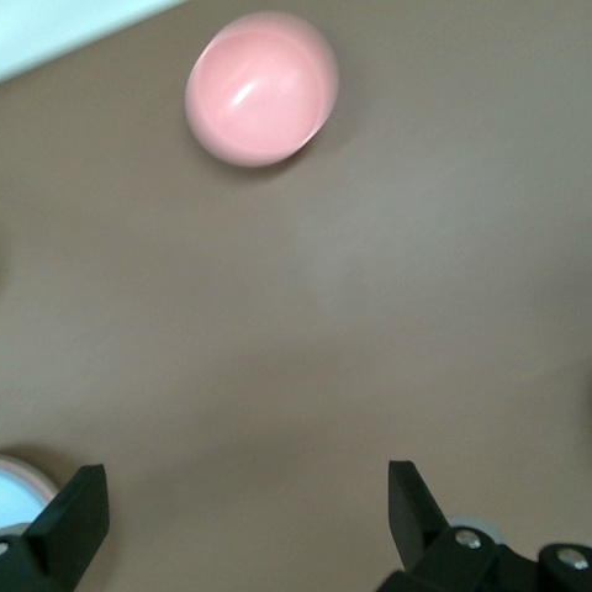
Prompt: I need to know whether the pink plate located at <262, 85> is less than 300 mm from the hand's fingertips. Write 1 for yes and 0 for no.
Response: 0

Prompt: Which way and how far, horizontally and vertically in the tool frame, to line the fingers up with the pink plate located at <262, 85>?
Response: left 5 mm / up 240 mm

